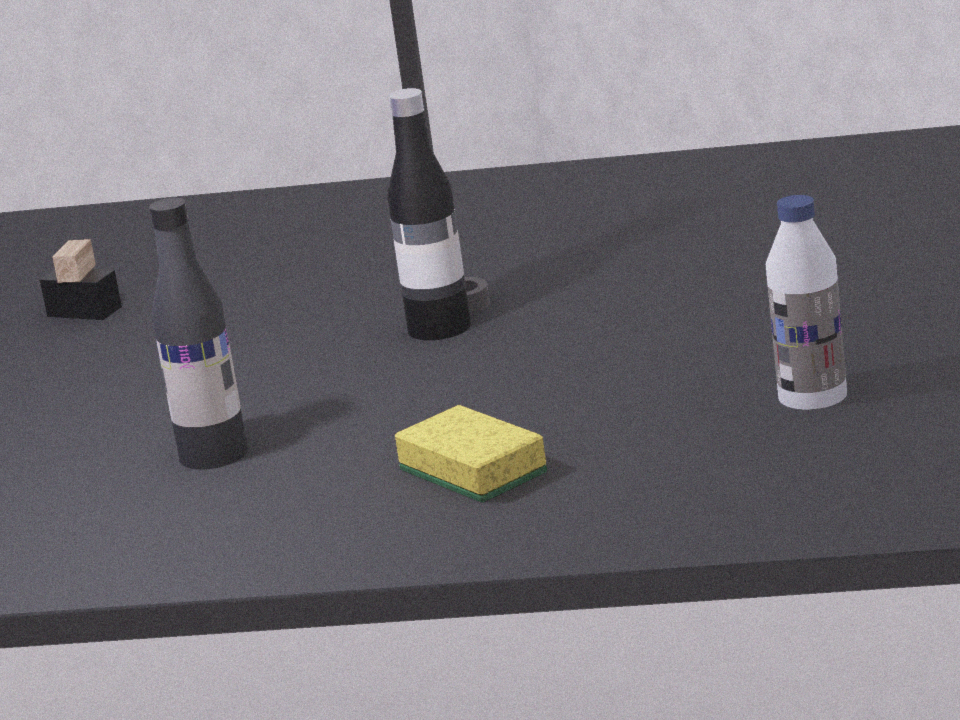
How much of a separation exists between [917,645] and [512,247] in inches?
47.70

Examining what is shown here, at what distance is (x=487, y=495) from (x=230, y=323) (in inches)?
20.84

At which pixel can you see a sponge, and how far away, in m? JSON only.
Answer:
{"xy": [471, 453], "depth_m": 2.190}

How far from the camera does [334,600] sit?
6.793ft

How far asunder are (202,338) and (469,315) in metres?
0.349

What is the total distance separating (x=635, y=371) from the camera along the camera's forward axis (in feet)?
7.828

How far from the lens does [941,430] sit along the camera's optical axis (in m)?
2.193

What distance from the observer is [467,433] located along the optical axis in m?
2.227

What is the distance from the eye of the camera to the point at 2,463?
238.1 centimetres

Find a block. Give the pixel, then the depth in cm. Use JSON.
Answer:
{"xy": [74, 260], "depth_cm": 266.2}

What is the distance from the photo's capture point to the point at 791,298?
2.228m

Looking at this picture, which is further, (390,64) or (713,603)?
(390,64)

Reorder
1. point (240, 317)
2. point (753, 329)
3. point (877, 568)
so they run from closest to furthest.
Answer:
point (877, 568)
point (753, 329)
point (240, 317)

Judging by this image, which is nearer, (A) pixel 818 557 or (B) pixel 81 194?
(A) pixel 818 557

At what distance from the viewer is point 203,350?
227.2cm

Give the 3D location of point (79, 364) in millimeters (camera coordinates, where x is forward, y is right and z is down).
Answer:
(2576, -382, 4)

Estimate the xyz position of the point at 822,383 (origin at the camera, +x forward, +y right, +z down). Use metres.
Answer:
(2.255, 0.286, 0.020)

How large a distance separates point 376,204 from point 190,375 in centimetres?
65.5

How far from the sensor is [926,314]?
2.419m
